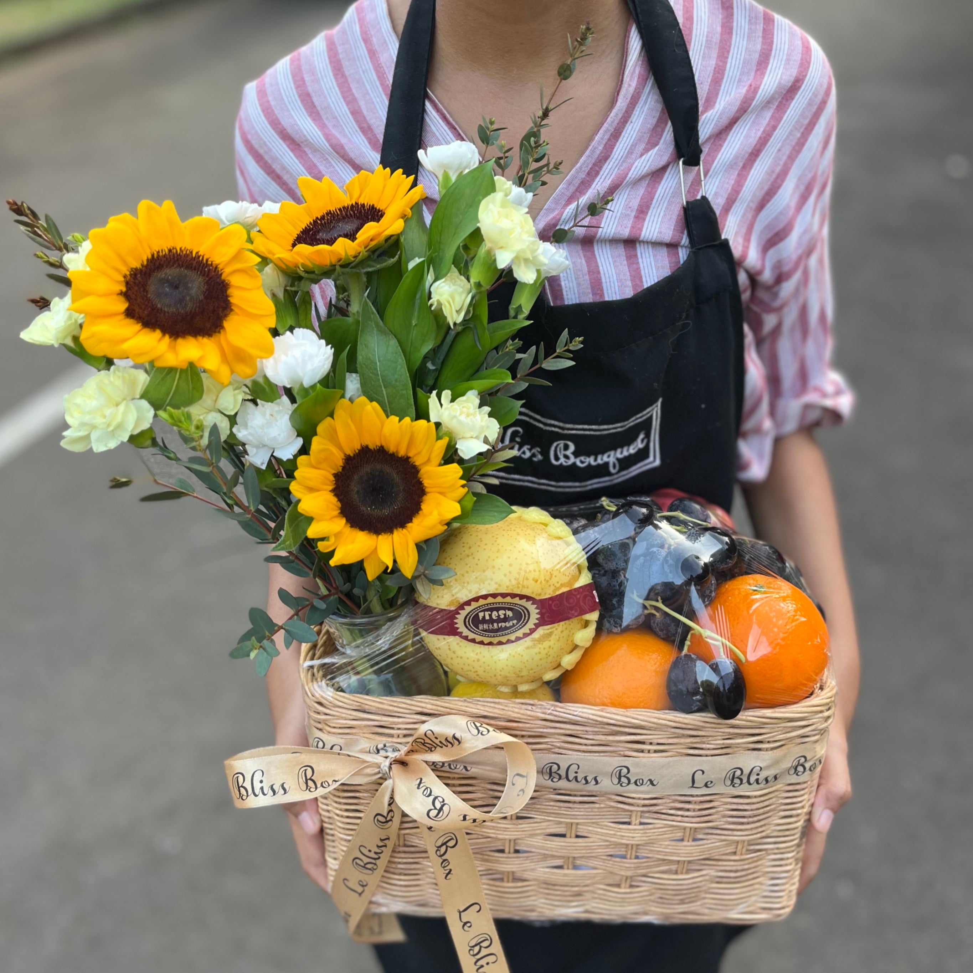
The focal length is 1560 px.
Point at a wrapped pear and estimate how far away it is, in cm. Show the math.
Location: (511, 602)
Endpoints: (464, 680), (560, 521)
Size in the image = √((560 − 464)² + (680 − 521)²) = 186 px
Physical size ≈ 9.5 cm
Distance = focal length × physical size / size in the image = 1560 × 9.5 / 186 = 79.7 cm
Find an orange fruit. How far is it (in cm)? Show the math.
Location: (767, 637)
Endpoints: (720, 585), (812, 689)
Size in the image = √((812 − 720)² + (689 − 585)²) = 139 px
Physical size ≈ 7.1 cm
Distance = focal length × physical size / size in the image = 1560 × 7.1 / 139 = 79.7 cm
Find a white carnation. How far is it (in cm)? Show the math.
Location: (511, 236)
Endpoints: (489, 195), (533, 282)
Size in the image = √((533 − 489)² + (282 − 195)²) = 97 px
Physical size ≈ 4.5 cm
Distance = focal length × physical size / size in the image = 1560 × 4.5 / 97 = 72.4 cm
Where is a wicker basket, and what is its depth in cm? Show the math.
Location: (593, 828)
Endpoints: (321, 797), (804, 832)
Size in the image = √((804 − 321)² + (832 − 797)²) = 484 px
Physical size ≈ 26.3 cm
Distance = focal length × physical size / size in the image = 1560 × 26.3 / 484 = 84.8 cm
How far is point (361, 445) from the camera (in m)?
0.742
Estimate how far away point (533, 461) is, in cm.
91.7
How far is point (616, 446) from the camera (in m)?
0.917
